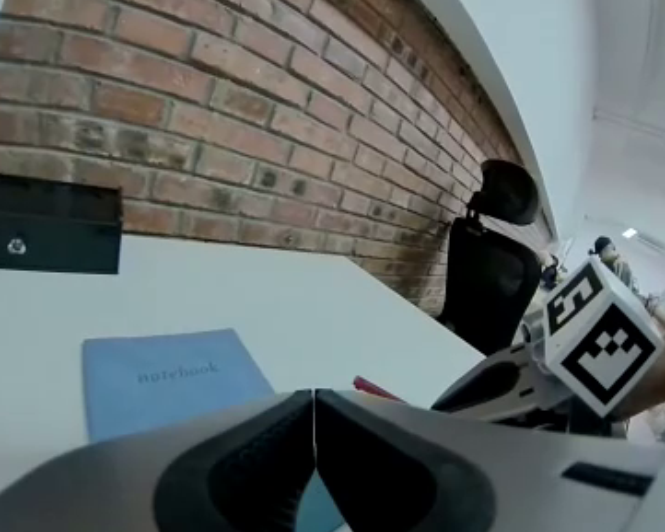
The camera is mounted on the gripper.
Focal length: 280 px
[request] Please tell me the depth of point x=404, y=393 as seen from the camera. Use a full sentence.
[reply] Relative to the camera, point x=404, y=393 sits at a depth of 0.325 m.
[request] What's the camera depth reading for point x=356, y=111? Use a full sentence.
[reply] The estimated depth of point x=356, y=111 from the camera is 0.589 m.
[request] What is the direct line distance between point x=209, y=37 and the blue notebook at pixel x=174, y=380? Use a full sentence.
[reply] Point x=209, y=37 and the blue notebook at pixel x=174, y=380 sit about 0.484 m from each other.
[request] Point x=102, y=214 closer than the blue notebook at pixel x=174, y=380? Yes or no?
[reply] no
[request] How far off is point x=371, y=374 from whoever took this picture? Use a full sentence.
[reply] In this image, the depth of point x=371, y=374 is roughly 0.337 m.
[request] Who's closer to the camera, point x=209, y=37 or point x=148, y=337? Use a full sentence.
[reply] In this photo, of point x=209, y=37 and point x=148, y=337, the one closer to the camera is point x=148, y=337.
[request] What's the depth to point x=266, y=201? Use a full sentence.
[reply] The distance between the camera and point x=266, y=201 comes out to 0.552 m.
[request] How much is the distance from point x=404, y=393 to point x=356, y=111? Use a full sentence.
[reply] In the real scene, point x=404, y=393 and point x=356, y=111 are separated by 0.576 m, point to point.
